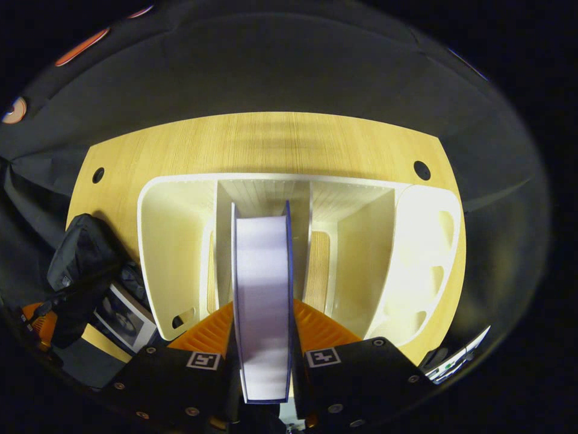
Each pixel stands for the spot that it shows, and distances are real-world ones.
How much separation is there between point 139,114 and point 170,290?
39.4 centimetres

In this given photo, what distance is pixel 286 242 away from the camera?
0.135 m

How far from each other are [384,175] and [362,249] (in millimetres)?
207

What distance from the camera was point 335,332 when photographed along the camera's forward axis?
0.094 metres

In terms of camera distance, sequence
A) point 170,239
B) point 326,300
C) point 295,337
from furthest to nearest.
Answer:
point 326,300 → point 170,239 → point 295,337

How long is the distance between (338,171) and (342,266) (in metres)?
0.190

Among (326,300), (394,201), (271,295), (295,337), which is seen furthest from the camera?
(326,300)

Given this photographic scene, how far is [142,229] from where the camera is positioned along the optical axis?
0.511 ft

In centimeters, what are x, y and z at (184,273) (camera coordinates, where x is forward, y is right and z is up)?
(25.0, -15.4, -9.7)

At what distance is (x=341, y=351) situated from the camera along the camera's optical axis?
6.8cm

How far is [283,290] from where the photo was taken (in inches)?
4.92

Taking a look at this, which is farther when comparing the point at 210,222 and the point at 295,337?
the point at 210,222

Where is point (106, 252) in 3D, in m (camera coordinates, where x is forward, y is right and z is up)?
(0.255, -0.362, -0.082)

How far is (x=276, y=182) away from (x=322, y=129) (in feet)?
0.911

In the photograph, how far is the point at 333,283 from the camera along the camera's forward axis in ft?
1.031

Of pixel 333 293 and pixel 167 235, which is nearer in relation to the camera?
pixel 167 235

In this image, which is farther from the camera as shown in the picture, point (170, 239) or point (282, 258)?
point (170, 239)

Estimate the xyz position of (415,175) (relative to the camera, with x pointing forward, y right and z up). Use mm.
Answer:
(359, 288, 105)

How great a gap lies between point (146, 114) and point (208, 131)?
15.3 centimetres

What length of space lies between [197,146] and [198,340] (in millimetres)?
394

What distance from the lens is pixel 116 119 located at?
0.773ft

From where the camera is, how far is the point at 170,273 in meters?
0.209

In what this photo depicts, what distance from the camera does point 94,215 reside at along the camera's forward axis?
0.311 m
